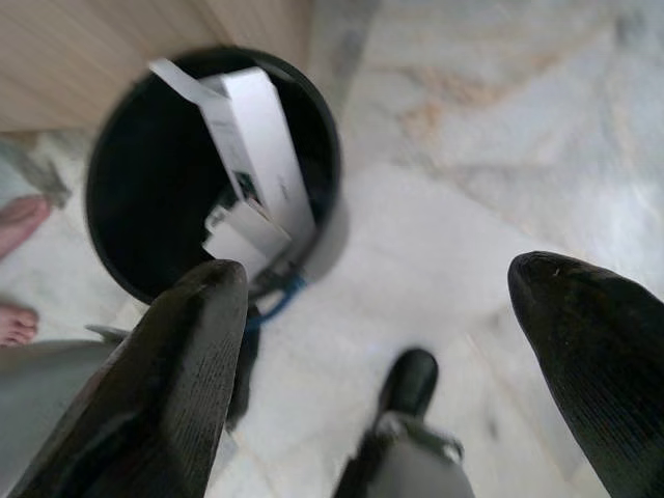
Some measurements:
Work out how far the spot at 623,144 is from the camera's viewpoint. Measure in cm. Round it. 61 centimeters
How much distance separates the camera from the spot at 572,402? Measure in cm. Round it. 7 centimeters
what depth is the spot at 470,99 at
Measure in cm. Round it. 65 centimeters
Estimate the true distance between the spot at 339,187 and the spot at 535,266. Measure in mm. 327 millimeters
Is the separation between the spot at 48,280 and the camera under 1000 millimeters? Yes
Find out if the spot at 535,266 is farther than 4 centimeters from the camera Yes
